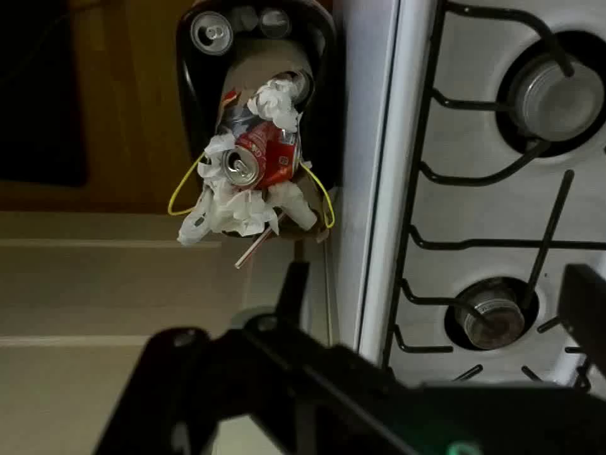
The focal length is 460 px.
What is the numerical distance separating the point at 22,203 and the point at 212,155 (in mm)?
1066

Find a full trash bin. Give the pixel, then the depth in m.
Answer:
[191,83], 0.671 m

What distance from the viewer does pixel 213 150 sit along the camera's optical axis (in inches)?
23.20

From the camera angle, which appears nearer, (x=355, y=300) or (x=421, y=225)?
(x=421, y=225)

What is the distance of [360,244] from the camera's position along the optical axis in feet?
1.513

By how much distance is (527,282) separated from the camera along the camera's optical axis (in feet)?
1.459

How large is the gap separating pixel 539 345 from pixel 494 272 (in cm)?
12.3

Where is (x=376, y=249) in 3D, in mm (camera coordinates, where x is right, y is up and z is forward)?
(65, -19, 402)

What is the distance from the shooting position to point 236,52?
0.710m

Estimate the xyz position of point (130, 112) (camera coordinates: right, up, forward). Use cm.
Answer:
(-45.1, 30.3, 126.9)

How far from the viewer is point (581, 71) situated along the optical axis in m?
0.328

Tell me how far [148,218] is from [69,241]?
0.672 feet

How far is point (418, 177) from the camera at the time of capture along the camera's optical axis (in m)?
0.383

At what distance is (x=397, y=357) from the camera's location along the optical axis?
1.601 feet

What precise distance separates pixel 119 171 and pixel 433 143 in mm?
1168

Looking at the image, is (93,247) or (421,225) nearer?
(421,225)

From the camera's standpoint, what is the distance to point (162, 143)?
4.305 feet

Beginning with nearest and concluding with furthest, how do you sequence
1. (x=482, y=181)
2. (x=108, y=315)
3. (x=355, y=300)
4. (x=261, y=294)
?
(x=482, y=181) → (x=355, y=300) → (x=261, y=294) → (x=108, y=315)
